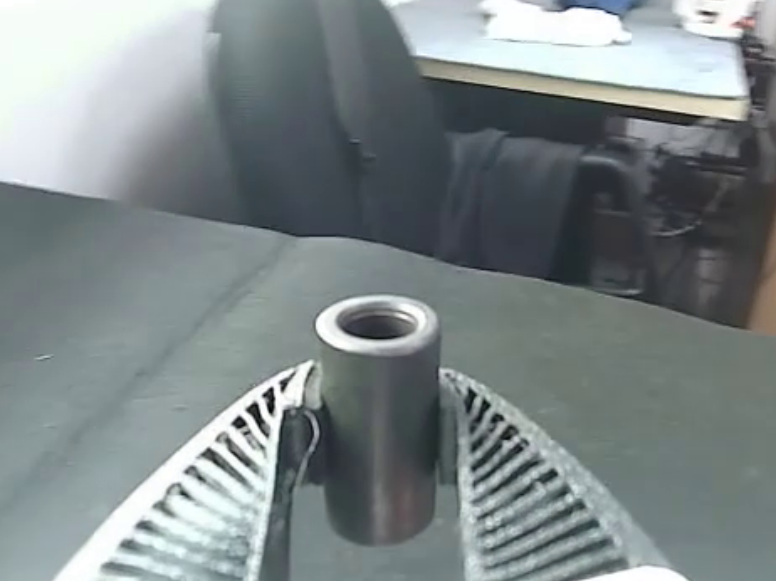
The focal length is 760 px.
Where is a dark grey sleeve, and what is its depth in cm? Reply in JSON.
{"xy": [378, 412], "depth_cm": 11.4}
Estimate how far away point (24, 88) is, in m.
0.62
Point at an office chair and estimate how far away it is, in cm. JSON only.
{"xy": [319, 101], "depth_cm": 55.4}
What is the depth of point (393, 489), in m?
0.12
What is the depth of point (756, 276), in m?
1.06
